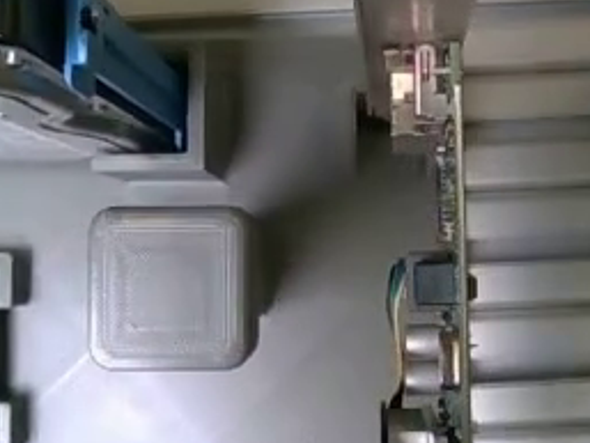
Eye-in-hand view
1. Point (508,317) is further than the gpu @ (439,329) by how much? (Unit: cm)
roughly 14.8 cm
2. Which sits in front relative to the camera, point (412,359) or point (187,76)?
point (412,359)
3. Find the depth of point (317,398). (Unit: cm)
roughly 29.7 cm
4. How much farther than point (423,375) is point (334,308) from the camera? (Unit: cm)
roughly 14.5 cm
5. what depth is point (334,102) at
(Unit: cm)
roughly 29.9 cm
